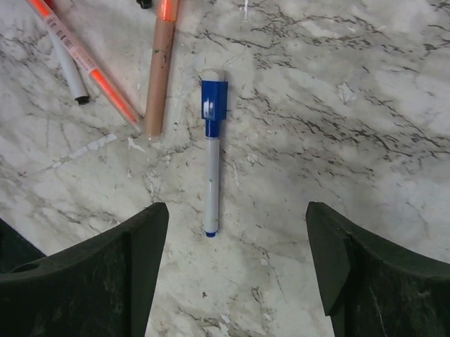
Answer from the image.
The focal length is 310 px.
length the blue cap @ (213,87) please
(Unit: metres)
0.042 m
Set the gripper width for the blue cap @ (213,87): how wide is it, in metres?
0.015 m
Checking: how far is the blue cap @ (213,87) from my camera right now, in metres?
0.181 m
